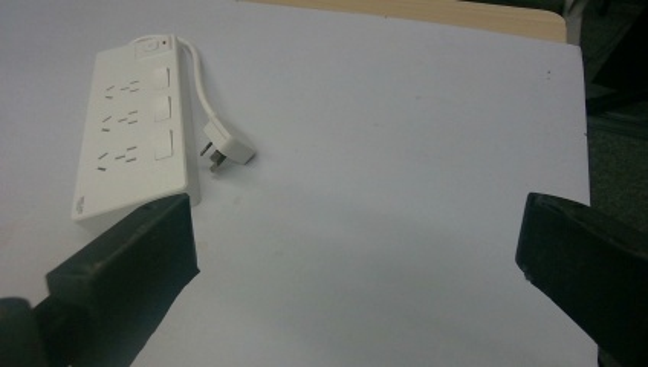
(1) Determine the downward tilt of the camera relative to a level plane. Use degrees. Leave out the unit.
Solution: 56
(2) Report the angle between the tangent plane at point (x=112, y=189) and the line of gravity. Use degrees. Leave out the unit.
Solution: 89
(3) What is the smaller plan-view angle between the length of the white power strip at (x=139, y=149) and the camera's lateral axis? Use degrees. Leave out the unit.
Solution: 73
